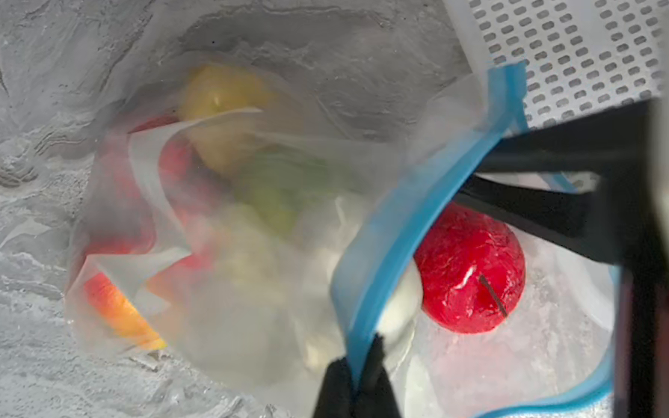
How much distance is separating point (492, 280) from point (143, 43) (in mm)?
305

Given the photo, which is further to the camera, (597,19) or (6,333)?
(6,333)

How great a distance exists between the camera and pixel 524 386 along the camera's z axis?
0.382 m

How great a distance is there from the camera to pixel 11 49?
15.54 inches

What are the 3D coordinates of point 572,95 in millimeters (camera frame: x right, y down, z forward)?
(186, -83, 373)

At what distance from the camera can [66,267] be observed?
15.50 inches

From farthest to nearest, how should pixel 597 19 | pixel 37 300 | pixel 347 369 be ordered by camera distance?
pixel 37 300 > pixel 597 19 > pixel 347 369

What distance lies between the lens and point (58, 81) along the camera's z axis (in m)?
0.394

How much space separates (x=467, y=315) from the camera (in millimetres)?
288

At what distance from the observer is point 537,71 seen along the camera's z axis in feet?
1.224

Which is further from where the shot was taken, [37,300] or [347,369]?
[37,300]

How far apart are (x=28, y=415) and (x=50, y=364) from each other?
0.108ft

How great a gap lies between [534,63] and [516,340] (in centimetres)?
19.4

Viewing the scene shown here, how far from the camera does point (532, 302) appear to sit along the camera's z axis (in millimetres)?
381

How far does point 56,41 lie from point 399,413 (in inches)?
16.23

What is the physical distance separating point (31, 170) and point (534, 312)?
38.9 centimetres

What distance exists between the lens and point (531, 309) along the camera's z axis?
0.381 metres

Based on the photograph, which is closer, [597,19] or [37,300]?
[597,19]

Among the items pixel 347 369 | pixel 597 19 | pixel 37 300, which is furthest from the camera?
pixel 37 300

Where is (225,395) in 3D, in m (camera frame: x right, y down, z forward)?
(-0.075, 0.118, 0.390)

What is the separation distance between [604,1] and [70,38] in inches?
16.84

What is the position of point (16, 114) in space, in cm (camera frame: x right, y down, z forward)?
(-24.3, -7.1, 39.5)

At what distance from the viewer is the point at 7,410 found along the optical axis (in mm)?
396
